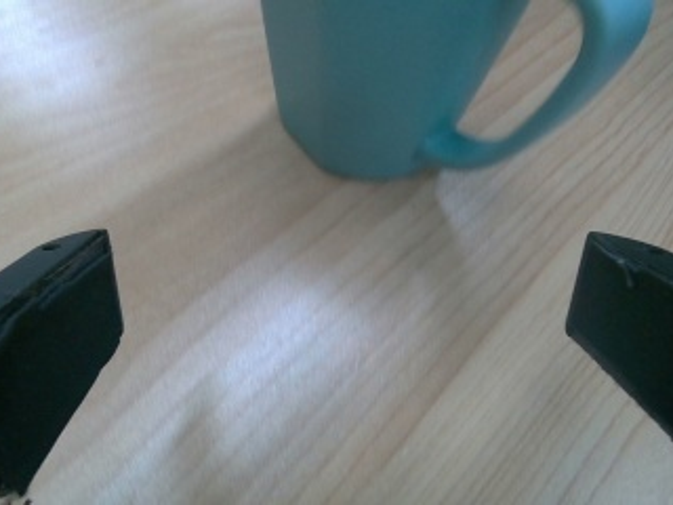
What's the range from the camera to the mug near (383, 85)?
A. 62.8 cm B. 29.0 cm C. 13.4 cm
C. 13.4 cm
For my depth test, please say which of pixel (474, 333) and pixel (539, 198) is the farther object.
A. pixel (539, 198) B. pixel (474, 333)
A. pixel (539, 198)
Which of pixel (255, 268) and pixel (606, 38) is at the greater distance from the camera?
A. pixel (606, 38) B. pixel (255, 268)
B. pixel (255, 268)
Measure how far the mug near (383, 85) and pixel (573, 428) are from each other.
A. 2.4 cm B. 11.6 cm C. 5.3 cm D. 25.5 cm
B. 11.6 cm
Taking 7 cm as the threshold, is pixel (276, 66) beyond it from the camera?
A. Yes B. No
A. Yes
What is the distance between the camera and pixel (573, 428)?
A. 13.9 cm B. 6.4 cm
A. 13.9 cm
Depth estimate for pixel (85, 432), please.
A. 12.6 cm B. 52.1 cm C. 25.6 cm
A. 12.6 cm
